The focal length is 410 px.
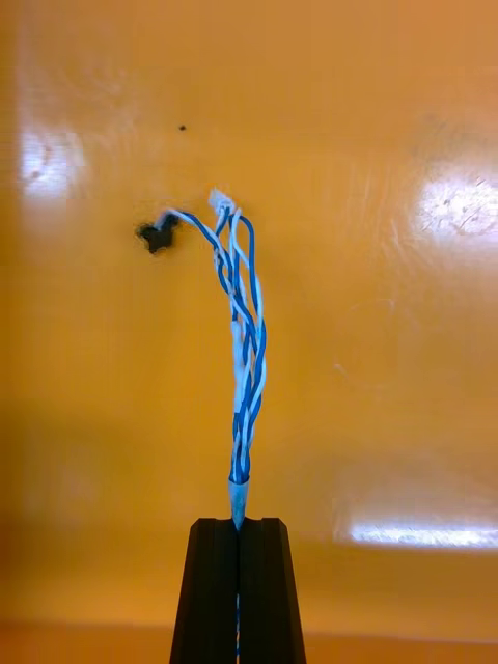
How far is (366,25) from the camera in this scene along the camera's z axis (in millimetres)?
126

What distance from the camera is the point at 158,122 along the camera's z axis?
0.130 metres

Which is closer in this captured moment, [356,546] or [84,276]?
[84,276]

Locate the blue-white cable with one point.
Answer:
(244, 341)

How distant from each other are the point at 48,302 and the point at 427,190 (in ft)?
0.445

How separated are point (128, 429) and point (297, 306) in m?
0.077

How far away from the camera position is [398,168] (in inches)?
5.39

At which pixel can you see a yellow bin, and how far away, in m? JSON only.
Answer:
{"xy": [395, 311], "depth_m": 0.147}

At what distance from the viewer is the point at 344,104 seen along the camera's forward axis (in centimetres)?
13.1

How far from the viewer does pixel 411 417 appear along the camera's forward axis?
15.6 centimetres

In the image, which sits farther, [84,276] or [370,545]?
[370,545]

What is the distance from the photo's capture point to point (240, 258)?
14.0cm

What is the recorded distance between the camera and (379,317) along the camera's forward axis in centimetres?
14.7

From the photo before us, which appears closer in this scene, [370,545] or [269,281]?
[269,281]

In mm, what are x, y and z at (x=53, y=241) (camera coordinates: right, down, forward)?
(-62, -30, 136)

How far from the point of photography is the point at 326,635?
17.6 centimetres

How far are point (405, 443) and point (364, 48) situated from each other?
139mm

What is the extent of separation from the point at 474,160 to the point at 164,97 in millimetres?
105

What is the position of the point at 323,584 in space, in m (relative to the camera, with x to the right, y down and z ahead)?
(0.035, 0.106, 0.170)
